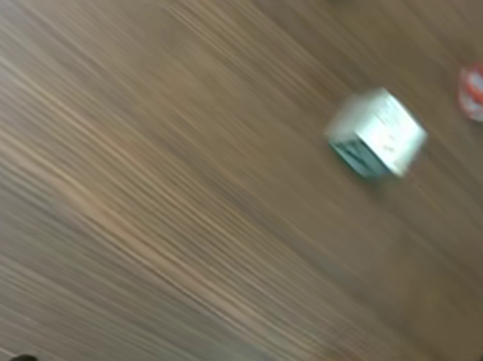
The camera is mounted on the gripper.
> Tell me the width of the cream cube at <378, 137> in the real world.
roughly 4.8 centimetres
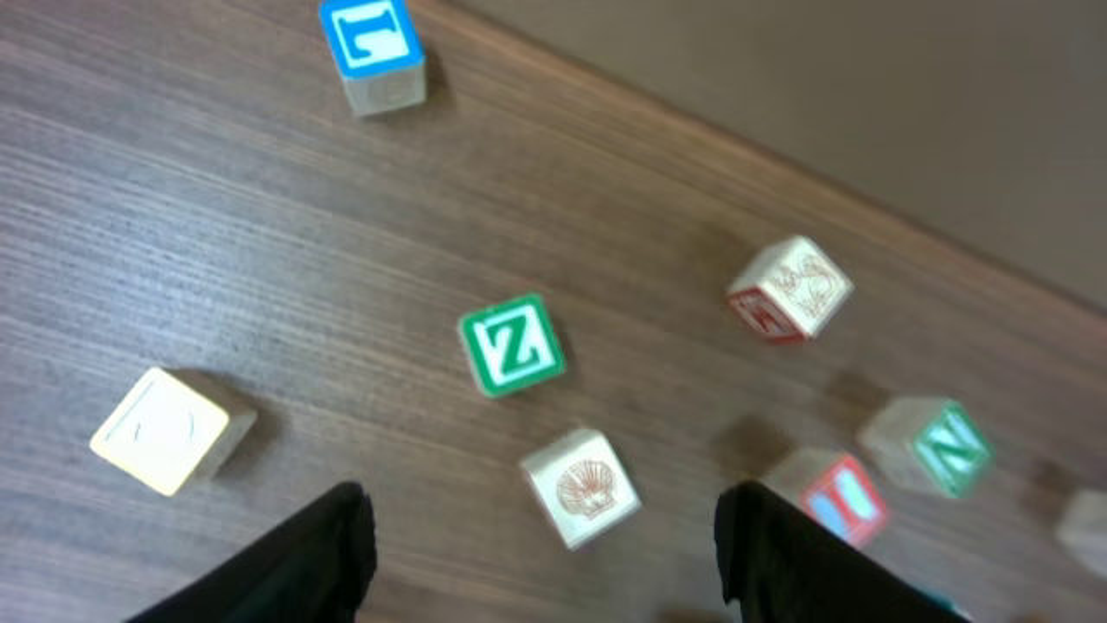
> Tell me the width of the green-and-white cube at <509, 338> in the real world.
roughly 3.1 centimetres
